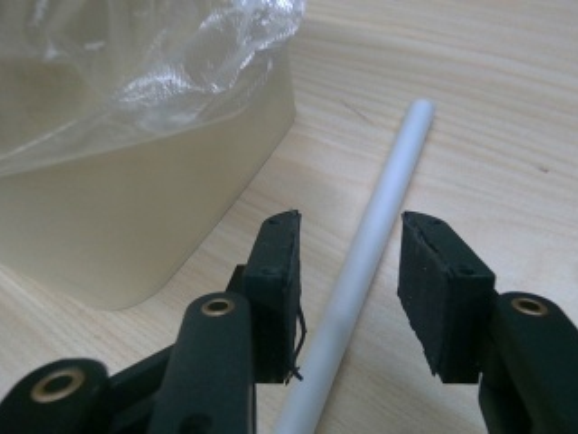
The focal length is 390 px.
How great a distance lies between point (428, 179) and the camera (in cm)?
17.0

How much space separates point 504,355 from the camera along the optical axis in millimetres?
59

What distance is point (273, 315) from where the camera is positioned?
0.075 metres

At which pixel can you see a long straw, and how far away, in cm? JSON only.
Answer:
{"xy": [360, 263], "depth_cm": 15.1}

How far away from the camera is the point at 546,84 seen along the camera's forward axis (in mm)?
189

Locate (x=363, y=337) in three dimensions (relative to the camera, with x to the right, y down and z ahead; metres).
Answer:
(0.027, 0.043, 0.139)

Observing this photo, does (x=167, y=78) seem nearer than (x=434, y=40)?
Yes

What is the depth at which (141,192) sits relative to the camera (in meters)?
0.128

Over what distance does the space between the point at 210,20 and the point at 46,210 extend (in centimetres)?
6.8

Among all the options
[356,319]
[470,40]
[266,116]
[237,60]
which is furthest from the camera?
[470,40]

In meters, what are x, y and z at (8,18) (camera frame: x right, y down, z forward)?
(-0.052, -0.037, 0.076)

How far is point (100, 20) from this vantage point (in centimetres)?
9.1

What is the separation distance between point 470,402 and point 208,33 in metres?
0.138

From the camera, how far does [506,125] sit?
0.179 m

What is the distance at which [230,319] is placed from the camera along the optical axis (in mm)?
68

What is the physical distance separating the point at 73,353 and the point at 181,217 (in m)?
0.066

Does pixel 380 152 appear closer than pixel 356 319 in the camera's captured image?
No

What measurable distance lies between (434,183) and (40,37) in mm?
144
